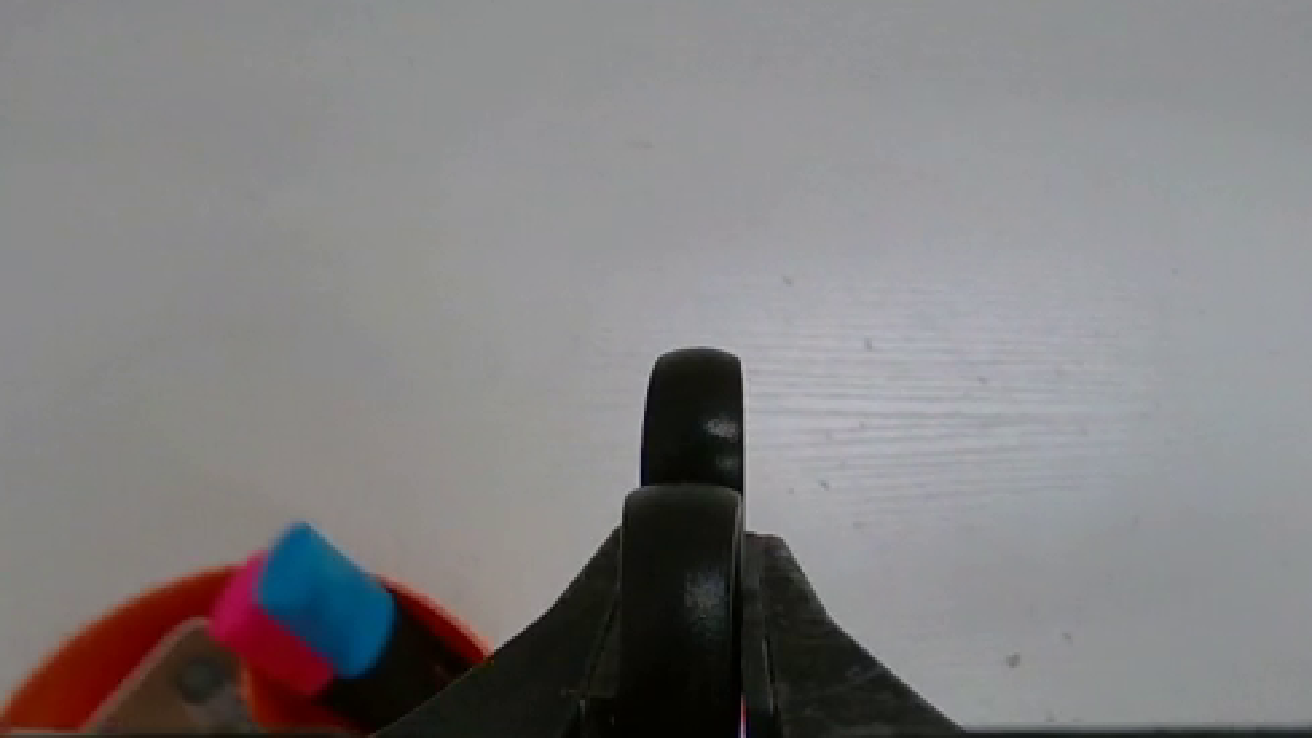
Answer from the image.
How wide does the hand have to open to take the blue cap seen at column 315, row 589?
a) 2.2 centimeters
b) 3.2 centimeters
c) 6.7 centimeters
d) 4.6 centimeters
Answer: a)
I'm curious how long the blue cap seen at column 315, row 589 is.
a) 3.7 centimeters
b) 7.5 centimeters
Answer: a)
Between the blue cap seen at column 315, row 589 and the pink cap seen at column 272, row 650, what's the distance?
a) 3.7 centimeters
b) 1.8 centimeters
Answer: b)
